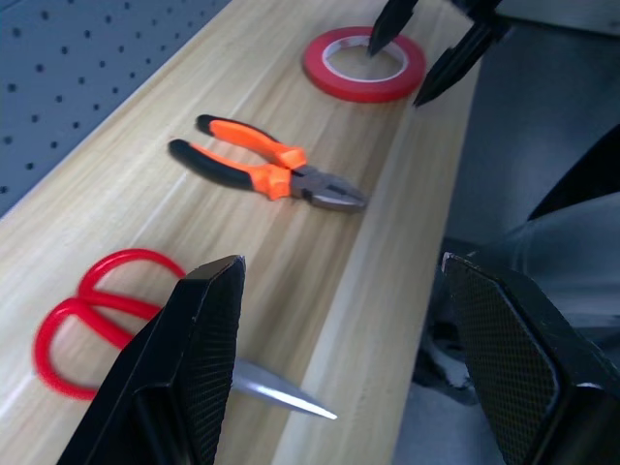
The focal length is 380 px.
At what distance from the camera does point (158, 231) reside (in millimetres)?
259

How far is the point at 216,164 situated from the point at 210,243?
0.058 m

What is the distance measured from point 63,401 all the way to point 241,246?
5.01 inches

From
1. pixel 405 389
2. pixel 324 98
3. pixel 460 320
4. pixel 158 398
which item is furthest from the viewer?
pixel 324 98

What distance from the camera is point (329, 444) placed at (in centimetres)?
18.6

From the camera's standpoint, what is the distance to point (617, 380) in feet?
0.186

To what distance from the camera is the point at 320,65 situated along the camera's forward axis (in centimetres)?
35.4

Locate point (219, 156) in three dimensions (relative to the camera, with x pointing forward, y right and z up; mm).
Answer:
(274, -64, 56)

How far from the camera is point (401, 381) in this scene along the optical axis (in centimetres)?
20.4

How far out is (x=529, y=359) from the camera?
65mm

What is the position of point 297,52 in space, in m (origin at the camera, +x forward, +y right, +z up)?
(0.380, -0.011, 0.182)

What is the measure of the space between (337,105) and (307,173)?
10.2 cm

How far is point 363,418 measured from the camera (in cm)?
19.3

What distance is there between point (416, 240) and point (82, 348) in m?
0.210

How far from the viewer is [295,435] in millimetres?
189

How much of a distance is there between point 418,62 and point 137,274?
0.305 m

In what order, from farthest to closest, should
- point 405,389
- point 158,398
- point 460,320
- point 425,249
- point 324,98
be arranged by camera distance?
point 324,98
point 425,249
point 405,389
point 460,320
point 158,398

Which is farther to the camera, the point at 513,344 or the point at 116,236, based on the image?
the point at 116,236

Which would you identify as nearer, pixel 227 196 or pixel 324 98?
pixel 227 196

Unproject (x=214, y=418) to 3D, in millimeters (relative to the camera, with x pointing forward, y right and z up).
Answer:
(77, -19, -37)

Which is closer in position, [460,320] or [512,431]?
[512,431]

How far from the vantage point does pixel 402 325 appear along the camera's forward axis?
0.221 metres

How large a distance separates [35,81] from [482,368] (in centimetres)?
31.2
